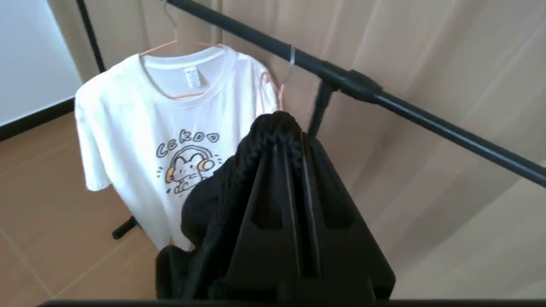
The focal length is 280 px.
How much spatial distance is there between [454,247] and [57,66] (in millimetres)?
2006

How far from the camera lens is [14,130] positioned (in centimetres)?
155.7

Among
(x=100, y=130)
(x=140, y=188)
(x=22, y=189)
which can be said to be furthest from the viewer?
(x=22, y=189)

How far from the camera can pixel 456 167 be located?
0.622 metres

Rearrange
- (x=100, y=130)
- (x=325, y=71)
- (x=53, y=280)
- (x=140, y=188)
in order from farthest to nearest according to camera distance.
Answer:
(x=53, y=280), (x=140, y=188), (x=100, y=130), (x=325, y=71)

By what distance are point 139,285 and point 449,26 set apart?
55.97 inches

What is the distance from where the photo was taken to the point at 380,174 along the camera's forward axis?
0.770 meters

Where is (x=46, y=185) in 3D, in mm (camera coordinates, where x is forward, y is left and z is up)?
(1457, 1217, -172)

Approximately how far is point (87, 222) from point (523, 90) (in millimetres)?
1696

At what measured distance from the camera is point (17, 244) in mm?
1240

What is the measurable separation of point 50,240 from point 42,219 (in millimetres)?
138

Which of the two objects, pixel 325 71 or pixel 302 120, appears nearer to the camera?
pixel 325 71

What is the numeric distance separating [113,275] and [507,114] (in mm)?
1490

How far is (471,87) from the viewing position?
0.521 meters

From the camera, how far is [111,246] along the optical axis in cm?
131.2

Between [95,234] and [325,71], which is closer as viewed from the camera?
[325,71]

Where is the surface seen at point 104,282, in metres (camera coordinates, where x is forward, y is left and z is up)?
(1.199, 0.745, -0.568)

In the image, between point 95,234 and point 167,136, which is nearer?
point 167,136

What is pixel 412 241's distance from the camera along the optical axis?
83.0cm

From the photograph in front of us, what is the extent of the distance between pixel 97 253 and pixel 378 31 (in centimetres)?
144.7

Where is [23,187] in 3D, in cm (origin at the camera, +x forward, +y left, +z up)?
(142.5, 131.2, -17.8)

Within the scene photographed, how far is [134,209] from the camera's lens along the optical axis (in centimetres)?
77.2

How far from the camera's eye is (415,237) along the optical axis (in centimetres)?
81.3
